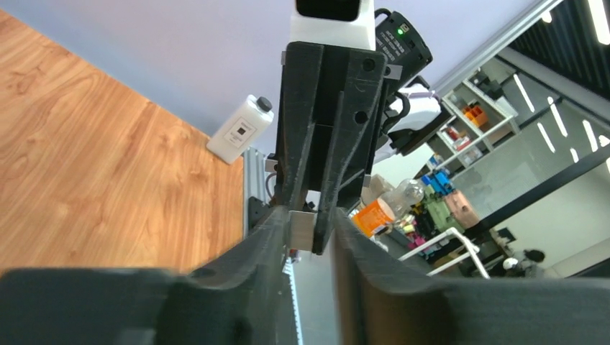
How far is pixel (366, 32) from where the picture was taken? Roughly is fine.
Answer:
Around 8 inches
What is the distance between the camera and pixel (207, 106)? Roughly is fine.
Answer:
Around 31 inches
the depth at pixel (544, 27)? Roughly is fine.
Answer:
Around 145 inches
Range to pixel (541, 102)? Roughly is fine.
Answer:
Around 160 inches
How far away from the viewer does pixel (511, 123) sit? Roughly is fine.
Answer:
Around 165 inches
Say whether pixel (348, 301) is located less than 1 inch from the camera that shot this.
Answer:
No
